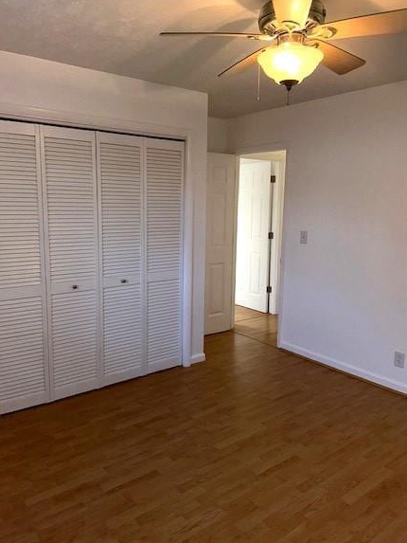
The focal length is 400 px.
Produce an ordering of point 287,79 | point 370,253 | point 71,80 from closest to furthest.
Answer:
point 287,79 → point 71,80 → point 370,253

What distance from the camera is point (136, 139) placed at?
3.14 m

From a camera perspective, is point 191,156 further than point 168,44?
Yes

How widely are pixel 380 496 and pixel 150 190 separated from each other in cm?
253

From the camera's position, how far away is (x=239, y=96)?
3.46m

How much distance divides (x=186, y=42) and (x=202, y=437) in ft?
7.78

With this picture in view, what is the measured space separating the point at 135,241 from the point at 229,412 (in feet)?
4.89

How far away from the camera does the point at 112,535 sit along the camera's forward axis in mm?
1816

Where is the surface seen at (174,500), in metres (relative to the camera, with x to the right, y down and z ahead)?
(-0.14, 1.14, 2.03)

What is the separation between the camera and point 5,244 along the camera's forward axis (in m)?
2.67

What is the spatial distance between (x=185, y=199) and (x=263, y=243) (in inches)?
87.8

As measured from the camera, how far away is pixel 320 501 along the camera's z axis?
2.04 m

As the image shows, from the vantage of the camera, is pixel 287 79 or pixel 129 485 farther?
pixel 129 485

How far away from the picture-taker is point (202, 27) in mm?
2097

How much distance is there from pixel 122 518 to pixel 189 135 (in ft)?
9.01

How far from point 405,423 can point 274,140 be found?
8.90ft

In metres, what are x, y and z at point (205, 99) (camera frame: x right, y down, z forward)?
(0.02, -1.47, 3.43)

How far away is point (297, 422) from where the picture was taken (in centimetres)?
278

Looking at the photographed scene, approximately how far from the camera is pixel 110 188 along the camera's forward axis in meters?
3.05

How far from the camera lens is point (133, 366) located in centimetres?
342

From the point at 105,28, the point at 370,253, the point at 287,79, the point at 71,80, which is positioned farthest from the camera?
the point at 370,253

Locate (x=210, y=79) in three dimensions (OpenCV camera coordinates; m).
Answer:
(0.05, -1.43, 2.98)

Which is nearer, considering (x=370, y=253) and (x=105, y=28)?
(x=105, y=28)
